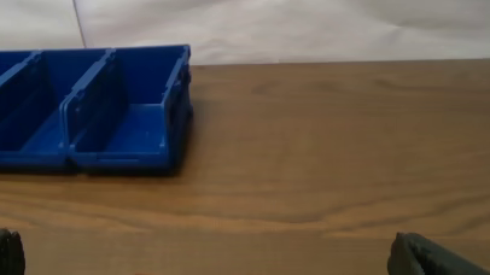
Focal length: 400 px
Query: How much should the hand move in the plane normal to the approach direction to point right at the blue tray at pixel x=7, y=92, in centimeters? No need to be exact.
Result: left 23 cm; down 11 cm
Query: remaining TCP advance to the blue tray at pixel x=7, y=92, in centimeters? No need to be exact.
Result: approx. 31 cm
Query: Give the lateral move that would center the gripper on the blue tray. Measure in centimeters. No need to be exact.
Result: left 23 cm
